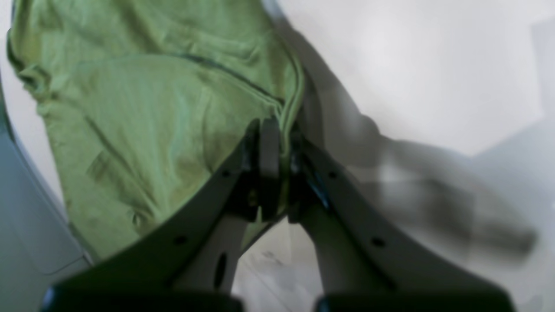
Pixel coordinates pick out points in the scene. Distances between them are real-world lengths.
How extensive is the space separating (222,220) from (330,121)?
2.81 inches

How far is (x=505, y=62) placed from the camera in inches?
2.88

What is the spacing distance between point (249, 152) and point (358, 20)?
0.067m

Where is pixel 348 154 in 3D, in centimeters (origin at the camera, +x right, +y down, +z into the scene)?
(3.4, -0.1, 11.5)

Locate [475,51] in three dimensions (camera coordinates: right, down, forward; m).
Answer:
(0.064, -0.034, 0.076)

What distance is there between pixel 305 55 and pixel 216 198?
7.7 cm

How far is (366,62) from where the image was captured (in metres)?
0.096

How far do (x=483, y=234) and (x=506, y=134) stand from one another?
0.042 m

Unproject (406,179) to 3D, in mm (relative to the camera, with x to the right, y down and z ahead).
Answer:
(56, 10, 103)

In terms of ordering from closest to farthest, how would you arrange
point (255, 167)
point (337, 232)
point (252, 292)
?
point (337, 232) < point (255, 167) < point (252, 292)

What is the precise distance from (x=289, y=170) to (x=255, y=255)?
0.123 m

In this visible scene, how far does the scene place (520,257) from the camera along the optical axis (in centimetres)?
9.0

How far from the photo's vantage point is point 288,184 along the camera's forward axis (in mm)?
96

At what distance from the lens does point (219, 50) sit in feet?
0.409

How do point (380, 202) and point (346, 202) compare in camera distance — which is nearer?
point (346, 202)

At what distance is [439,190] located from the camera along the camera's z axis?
0.098m

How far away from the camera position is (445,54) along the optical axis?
0.266ft

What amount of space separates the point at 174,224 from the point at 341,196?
48mm

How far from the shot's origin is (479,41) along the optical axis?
0.075m

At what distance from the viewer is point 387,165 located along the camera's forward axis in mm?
106

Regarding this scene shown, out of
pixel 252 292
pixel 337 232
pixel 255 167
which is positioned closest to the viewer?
pixel 337 232

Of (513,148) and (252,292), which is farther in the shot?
(252,292)
